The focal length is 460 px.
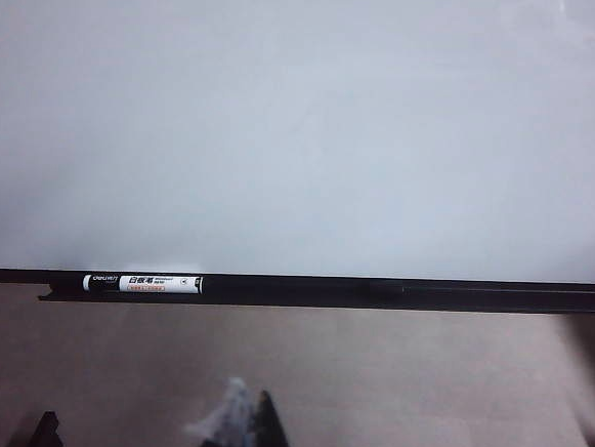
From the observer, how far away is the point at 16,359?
129.6cm

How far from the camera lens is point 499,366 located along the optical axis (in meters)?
1.251

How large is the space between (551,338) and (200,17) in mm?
1367

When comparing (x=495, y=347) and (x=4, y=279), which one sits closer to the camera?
(x=4, y=279)

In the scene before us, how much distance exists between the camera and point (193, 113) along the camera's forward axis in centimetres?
36.1

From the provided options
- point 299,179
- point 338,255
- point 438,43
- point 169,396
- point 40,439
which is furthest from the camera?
point 169,396

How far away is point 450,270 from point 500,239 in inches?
2.03

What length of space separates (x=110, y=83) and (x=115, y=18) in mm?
47

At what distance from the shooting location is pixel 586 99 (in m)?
0.343

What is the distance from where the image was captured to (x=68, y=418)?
1134 millimetres

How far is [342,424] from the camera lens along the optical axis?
1.106m

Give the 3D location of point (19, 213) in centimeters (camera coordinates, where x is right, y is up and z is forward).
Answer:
(-24.5, 0.9, 41.2)

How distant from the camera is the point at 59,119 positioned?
36.6 cm

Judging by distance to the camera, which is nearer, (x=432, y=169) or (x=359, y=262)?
(x=432, y=169)

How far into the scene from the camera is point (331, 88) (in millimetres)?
348

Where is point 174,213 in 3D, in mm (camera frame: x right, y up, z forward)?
(-108, 9, 410)

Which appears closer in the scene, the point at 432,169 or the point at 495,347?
the point at 432,169

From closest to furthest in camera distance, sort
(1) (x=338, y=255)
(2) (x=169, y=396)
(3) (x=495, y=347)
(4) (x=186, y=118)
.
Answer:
(4) (x=186, y=118), (1) (x=338, y=255), (2) (x=169, y=396), (3) (x=495, y=347)

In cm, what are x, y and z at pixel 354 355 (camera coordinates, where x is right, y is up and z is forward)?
(15.8, -36.3, 128.3)

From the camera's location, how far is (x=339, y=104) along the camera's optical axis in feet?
1.162

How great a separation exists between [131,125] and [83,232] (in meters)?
0.119

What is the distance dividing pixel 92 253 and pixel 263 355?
92.3 cm

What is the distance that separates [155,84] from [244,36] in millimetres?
77
